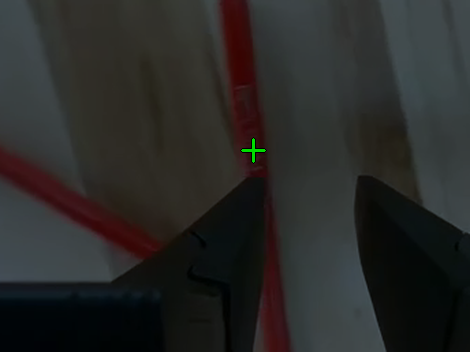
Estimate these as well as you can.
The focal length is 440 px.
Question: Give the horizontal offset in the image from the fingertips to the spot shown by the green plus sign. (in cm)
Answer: 1.7 cm to the left.

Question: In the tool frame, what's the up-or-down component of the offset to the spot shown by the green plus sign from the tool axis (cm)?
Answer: 0.8 cm up.

